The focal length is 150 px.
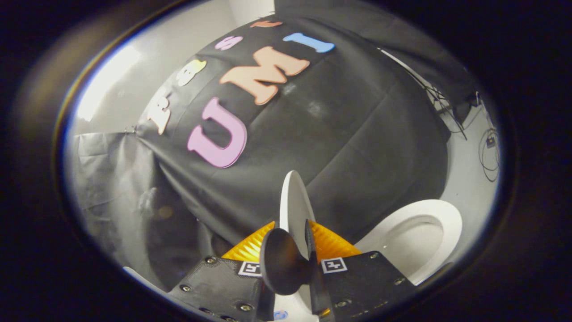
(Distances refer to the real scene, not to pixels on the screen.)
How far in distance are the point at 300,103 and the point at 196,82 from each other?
67.2 cm

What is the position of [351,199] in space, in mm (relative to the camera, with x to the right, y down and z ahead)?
(260, 159, 570)

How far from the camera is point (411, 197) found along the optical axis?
51.2 cm

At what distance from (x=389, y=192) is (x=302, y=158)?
42.9 cm

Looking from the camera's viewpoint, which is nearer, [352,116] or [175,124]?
[352,116]

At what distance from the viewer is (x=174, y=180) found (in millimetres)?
583

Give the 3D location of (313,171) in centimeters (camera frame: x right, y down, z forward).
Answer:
(9.4, 2.1, 58.3)

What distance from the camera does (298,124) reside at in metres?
0.57

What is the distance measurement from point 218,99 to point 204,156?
335 millimetres

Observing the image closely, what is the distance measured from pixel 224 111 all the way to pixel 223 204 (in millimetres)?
509

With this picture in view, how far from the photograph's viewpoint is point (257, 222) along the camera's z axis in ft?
2.08

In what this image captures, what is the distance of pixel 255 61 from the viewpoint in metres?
0.56

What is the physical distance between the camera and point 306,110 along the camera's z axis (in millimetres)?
563

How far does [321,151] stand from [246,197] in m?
0.40

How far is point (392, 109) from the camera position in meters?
0.50

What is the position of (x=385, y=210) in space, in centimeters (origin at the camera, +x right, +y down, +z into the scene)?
(44.5, 23.3, 54.4)

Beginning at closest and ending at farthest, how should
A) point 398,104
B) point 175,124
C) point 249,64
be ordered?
point 398,104 < point 249,64 < point 175,124

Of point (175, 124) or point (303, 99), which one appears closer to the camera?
point (303, 99)

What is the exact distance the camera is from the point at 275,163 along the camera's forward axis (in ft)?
1.97

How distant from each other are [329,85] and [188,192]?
2.863 ft

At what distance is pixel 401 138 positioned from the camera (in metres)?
0.51

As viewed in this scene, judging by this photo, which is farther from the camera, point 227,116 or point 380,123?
point 227,116

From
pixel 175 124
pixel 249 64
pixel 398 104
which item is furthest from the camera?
pixel 175 124
